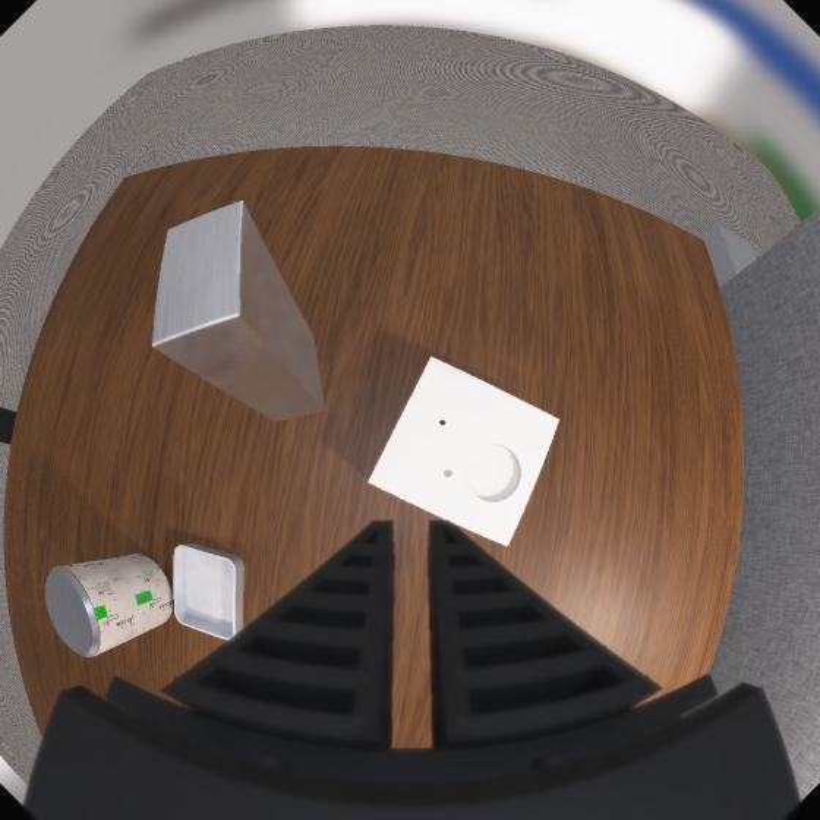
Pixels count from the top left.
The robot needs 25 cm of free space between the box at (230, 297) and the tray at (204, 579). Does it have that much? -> no
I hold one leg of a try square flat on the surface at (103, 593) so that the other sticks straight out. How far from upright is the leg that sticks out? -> 90°
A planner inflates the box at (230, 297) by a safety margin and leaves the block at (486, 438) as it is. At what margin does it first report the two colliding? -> 6 cm
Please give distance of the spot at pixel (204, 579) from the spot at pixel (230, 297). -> 26 cm
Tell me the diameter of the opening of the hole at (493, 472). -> 4 cm
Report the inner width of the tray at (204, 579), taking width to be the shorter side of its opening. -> 6 cm
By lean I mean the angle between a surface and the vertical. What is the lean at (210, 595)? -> 90°
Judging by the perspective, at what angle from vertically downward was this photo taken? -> 13°
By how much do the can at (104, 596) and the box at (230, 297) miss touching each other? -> 19 cm
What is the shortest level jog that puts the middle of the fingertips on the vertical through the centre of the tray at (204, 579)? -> 19 cm
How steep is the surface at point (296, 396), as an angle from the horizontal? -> 90°
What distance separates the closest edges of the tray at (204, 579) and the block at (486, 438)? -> 14 cm
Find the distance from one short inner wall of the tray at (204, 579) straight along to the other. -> 7 cm
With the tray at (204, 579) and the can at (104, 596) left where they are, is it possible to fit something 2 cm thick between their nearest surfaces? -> no
